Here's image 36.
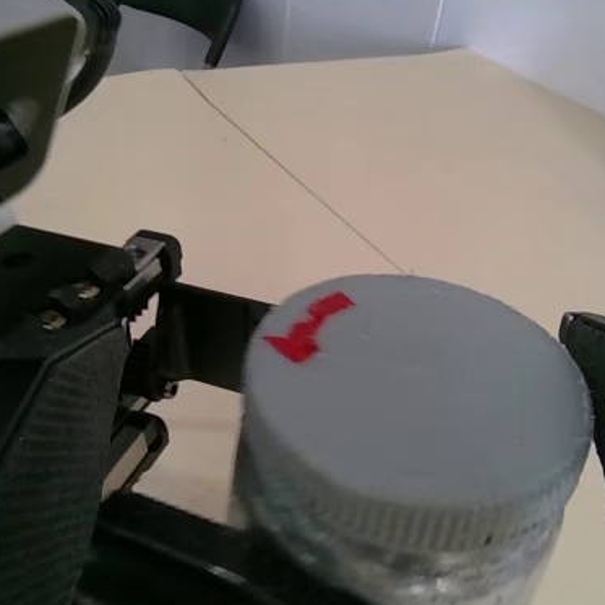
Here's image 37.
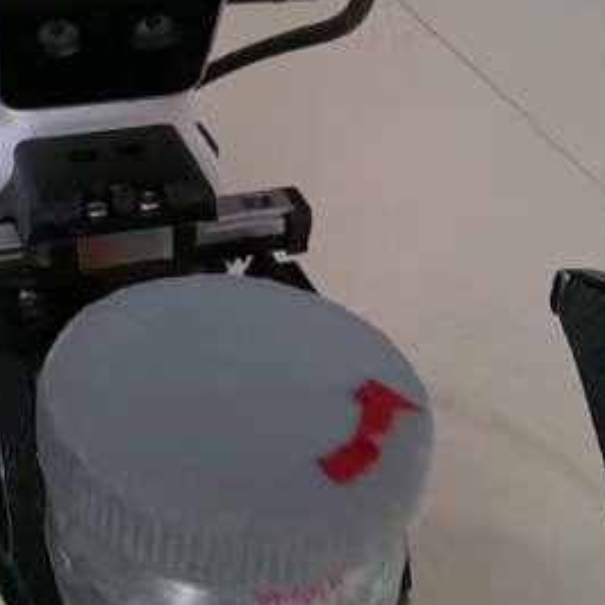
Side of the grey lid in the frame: left.
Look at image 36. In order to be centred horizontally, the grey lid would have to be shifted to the left.
